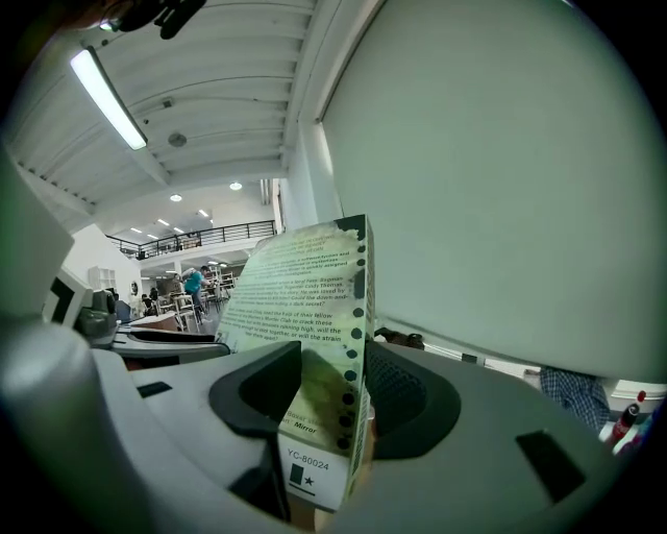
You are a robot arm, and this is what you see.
<question>How far is point column 325, row 286 from me, looking through this camera in cm?</question>
<answer>12.2 centimetres</answer>
<question>Is point column 282, row 166 more than 100 centimetres from where the picture was taken? Yes or no?</question>
<answer>yes</answer>
<question>What's the depth to the book at column 301, row 292 in cm?</question>
<answer>12.6 centimetres</answer>
<question>Distance between the book at column 301, row 292 and point column 226, row 151 please
(in cm)</question>
<answer>270.5 centimetres</answer>
<question>Is point column 295, row 309 or is point column 226, row 151 the farther one from the camera?</question>
<answer>point column 226, row 151</answer>
<question>Is point column 355, row 138 farther from the camera than point column 318, row 216, or is it the other way around?</question>
<answer>point column 318, row 216</answer>
<question>how far is it point column 295, row 185 to point column 318, row 216
(in cm)</question>
<answer>95.4 centimetres</answer>
